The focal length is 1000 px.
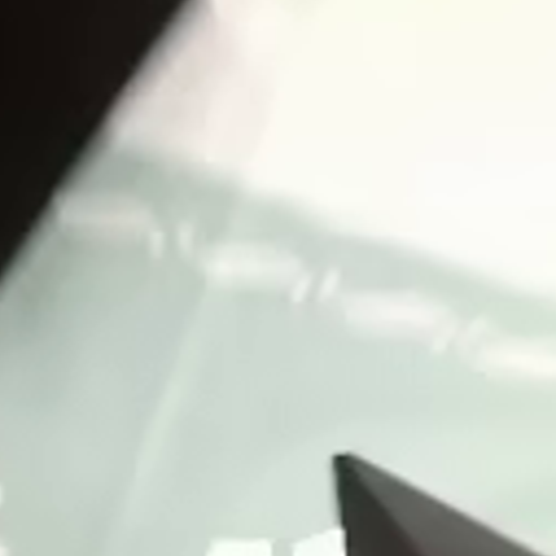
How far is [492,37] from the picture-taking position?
0.23 m

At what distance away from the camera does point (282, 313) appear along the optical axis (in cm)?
25.3

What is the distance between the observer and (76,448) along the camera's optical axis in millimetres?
267

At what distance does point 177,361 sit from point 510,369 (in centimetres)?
8.3

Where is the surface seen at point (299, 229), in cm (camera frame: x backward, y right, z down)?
(-24.4, 0.5, -1.2)

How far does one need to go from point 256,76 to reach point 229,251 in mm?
43

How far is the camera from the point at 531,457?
270 mm

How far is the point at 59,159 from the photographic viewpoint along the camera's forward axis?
23.6 cm

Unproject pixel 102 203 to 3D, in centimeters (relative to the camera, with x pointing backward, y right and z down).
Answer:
(-24.0, -4.2, -1.8)

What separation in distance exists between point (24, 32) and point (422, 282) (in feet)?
0.37

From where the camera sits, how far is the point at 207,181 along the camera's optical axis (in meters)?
0.24

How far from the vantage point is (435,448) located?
10.59 inches

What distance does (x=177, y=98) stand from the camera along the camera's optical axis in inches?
9.07

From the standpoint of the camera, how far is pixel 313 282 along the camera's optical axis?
250 mm

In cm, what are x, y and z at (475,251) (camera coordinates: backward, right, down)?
(-24.8, 4.6, -0.6)

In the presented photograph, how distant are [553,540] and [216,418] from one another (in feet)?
0.32

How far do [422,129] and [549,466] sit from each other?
0.10 meters

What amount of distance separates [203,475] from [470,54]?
0.13 metres
